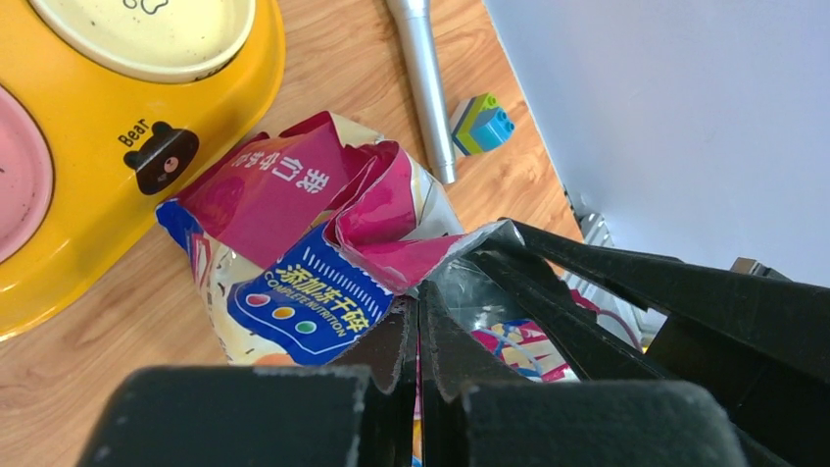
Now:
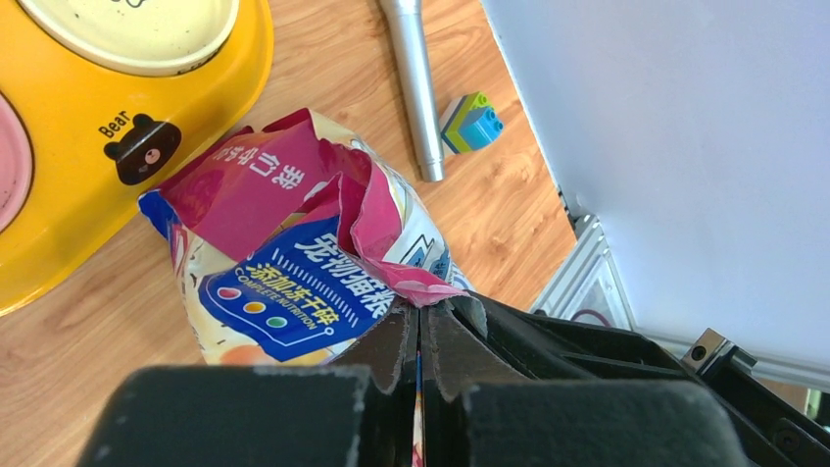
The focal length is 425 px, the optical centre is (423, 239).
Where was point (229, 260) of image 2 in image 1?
[256, 267]
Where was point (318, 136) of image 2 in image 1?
[341, 139]
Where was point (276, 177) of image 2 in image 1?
[300, 181]
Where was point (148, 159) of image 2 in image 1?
[167, 168]
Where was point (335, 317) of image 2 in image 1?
[365, 323]
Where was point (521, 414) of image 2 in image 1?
on the gripper
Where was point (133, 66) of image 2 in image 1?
[152, 73]
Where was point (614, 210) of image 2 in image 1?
[618, 207]
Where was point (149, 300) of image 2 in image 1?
[168, 312]
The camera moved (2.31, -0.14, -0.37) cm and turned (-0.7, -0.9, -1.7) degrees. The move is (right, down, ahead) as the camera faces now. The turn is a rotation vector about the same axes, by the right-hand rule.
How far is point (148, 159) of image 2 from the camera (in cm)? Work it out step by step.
Match in image 1: (167, 168)
Lens distortion: small
Without the rotation = (167, 168) rotated by (0.7, 0.9, 1.7) degrees = (178, 156)
Parallax in x = 178 - 148 = 30 px
Pixels from centre = 178 - 423 = -245 px
Depth = (focal length * move right - pixels from centre * move ahead) / parallax = (425 * 2.31 - (-245) * (-0.37)) / 30 = (981.75 - 90.65) / 30 = 891.1 / 30 = 29.7 cm
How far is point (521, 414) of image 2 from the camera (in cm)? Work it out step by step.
Match in image 1: it moves with the camera, so can't triangulate
Estimated depth: about 3.2 cm
